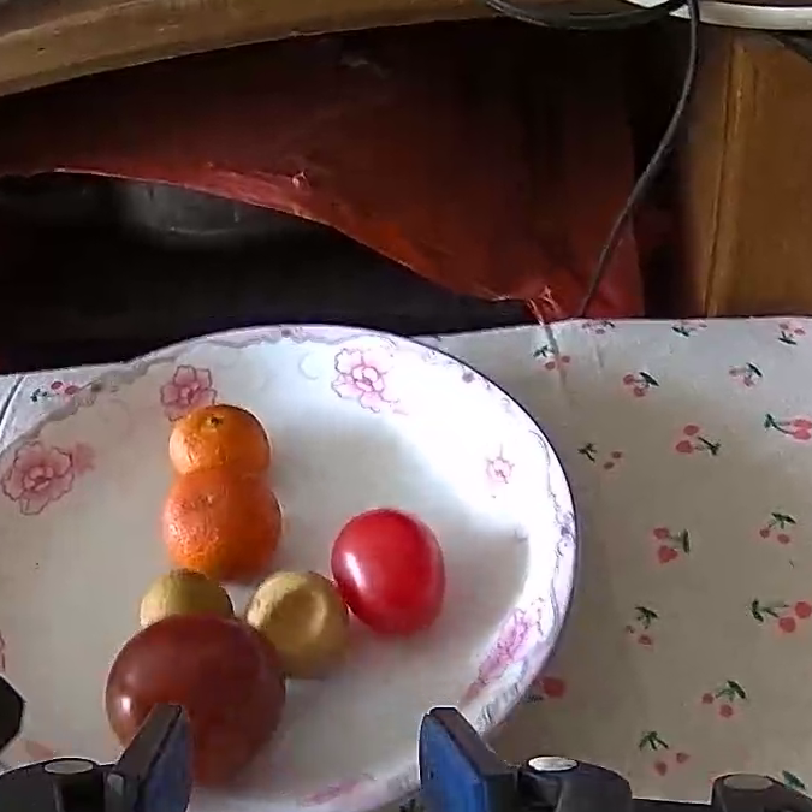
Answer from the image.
Sweeping your eyes across this photo in one direction, from which side, left or right, should you start so that the red tomato at (386, 562) is seen before the orange fruit at (219, 517)?
(A) right
(B) left

A

If the robot kept only the left half of the image, would the orange fruit at (219, 517) still be visible?
(A) no
(B) yes

B

